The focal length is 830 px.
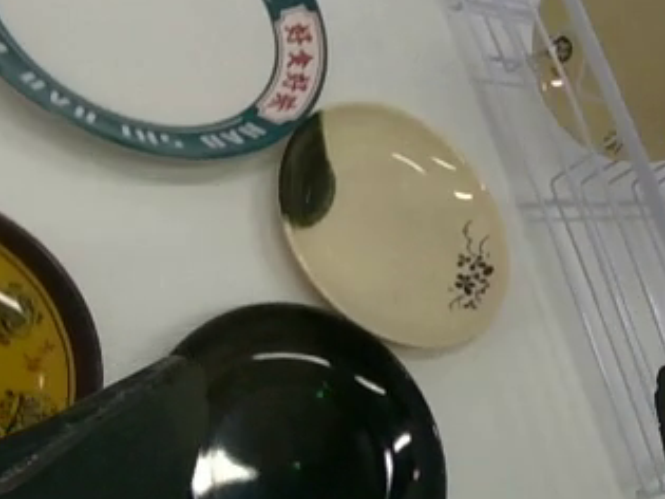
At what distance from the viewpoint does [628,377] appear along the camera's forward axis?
1.715ft

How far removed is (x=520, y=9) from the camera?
25.23 inches

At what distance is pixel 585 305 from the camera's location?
53.2cm

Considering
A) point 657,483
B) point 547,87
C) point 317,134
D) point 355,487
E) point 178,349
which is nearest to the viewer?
point 178,349

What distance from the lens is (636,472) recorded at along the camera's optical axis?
1.599ft

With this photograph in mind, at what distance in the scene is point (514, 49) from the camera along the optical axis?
0.607 m

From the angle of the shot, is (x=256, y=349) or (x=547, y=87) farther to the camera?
(x=547, y=87)

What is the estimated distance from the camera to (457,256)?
1.594 ft

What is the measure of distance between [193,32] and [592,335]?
0.987 ft

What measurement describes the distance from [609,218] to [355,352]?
0.272 meters

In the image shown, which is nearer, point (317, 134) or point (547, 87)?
point (317, 134)

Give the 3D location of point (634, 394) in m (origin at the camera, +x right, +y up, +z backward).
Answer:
(0.198, -0.095, -0.519)

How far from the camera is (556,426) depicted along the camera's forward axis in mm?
472

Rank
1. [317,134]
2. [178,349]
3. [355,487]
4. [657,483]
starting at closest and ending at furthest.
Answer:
[178,349], [355,487], [317,134], [657,483]

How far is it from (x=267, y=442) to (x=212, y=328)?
5.7cm

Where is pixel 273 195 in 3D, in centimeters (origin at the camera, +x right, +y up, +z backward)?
(-2.9, 2.8, -44.1)

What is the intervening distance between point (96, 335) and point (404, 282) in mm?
175

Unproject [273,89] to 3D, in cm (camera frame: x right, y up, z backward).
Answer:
(-3.0, 8.6, -46.0)

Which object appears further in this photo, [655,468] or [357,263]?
[655,468]

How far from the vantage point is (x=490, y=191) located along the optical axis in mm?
532

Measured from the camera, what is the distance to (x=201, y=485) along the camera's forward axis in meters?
0.351

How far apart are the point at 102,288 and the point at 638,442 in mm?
335

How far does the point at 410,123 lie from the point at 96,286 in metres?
0.219
